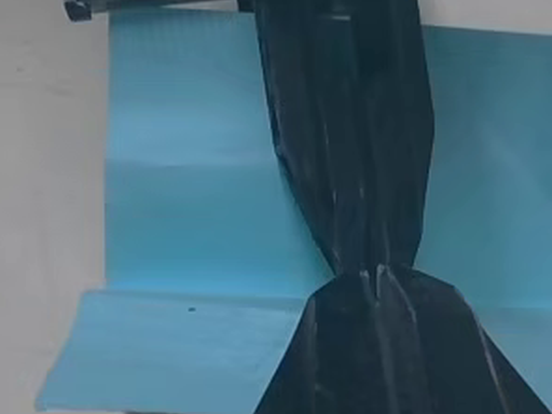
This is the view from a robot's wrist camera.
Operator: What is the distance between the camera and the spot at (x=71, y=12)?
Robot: 153 millimeters
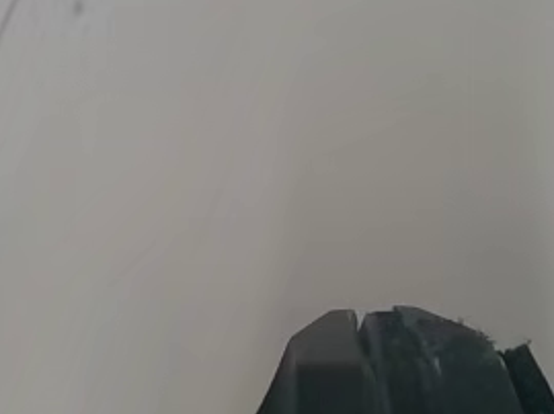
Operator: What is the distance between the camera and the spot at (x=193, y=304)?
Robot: 168 millimeters
